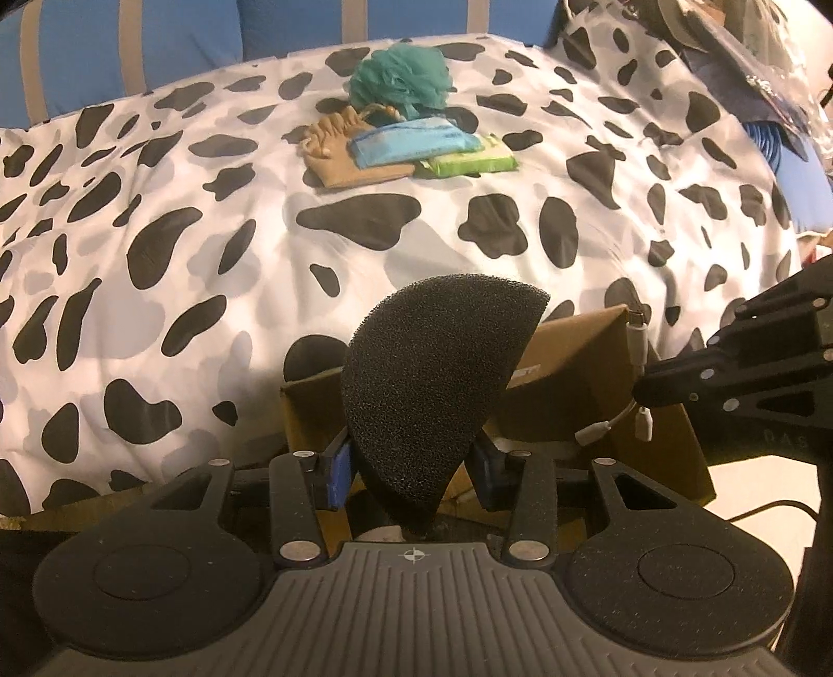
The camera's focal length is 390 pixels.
Which is farther away in this picture, the black half-round foam sponge or the open cardboard box? Use a full sentence. Between the open cardboard box and the black half-round foam sponge, the one that lies farther from the camera is the open cardboard box.
What gripper opening do I need for the black half-round foam sponge? Use a full sentence. In reality, the black half-round foam sponge is 6 centimetres wide.
